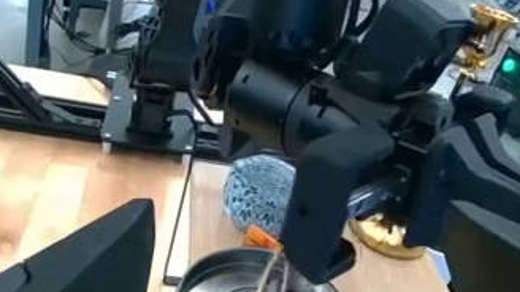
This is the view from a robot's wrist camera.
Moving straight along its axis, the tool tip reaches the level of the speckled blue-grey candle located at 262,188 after 24 cm.
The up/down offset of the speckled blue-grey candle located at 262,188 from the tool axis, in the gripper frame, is 11 cm down.
